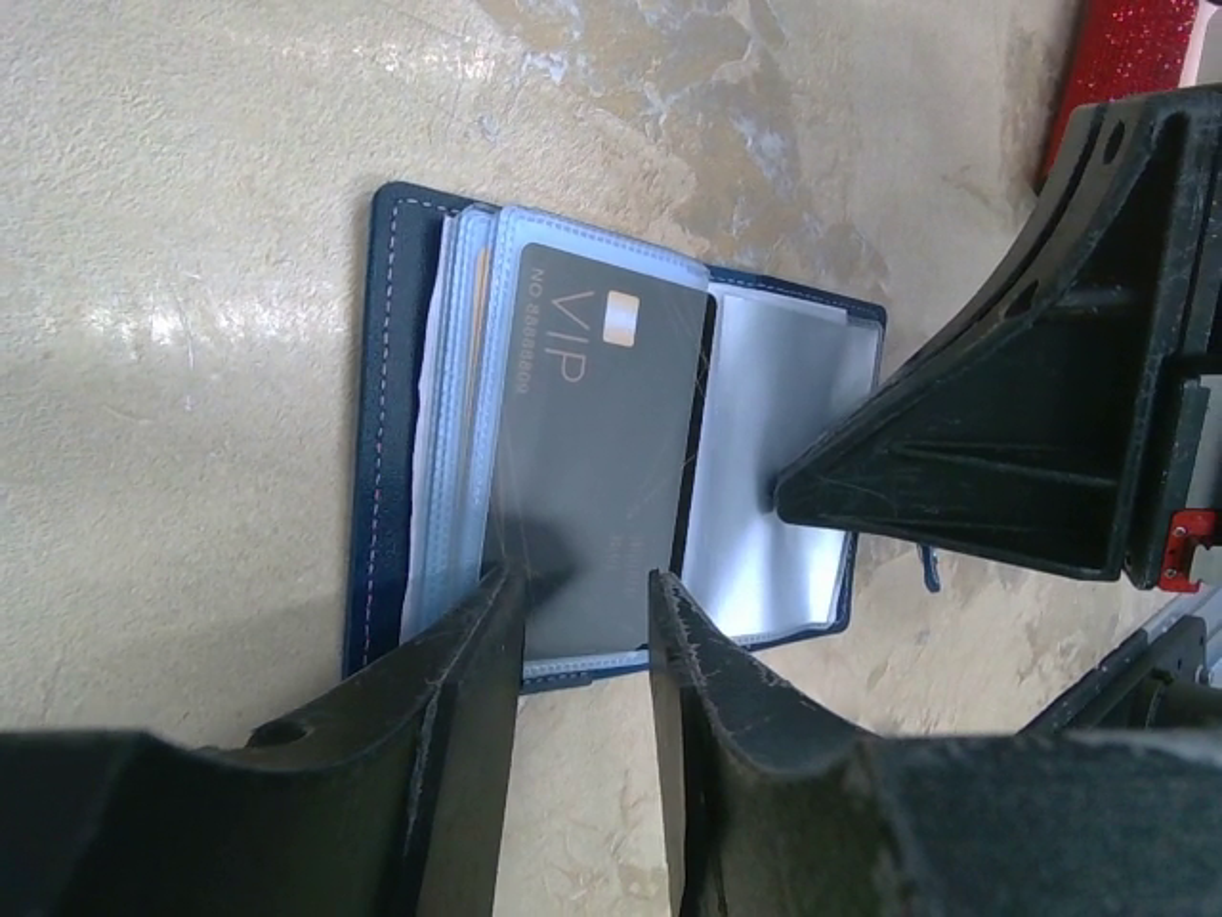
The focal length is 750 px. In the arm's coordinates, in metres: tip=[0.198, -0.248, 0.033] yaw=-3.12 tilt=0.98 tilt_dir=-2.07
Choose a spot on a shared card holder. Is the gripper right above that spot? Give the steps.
Shared card holder: pixel (753, 404)
Spot straight below the gripper: (549, 578)
Gap right in the picture ≈ 0.065 m
Gap up in the picture ≈ 0.039 m
Picture right, in the arm's axes = (cos(yaw), sin(yaw)) = (cos(-3.12), sin(-3.12)) = (-1.000, -0.022)
Picture up, in the arm's axes = (-sin(yaw), cos(yaw)) = (0.022, -1.000)
Move = gap right · picture right + gap up · picture up = 0.065 · (-1.000, -0.022) + 0.039 · (0.022, -1.000) = (-0.064, -0.040) m
Goal = tip + move = (0.198, -0.248) + (-0.064, -0.040) = (0.134, -0.288) m
Distance to move = √((-0.064)² + (-0.040)²) = 0.075 m
Lined up (within 0.02 m)? 0.075 ≥ 0.02, so no
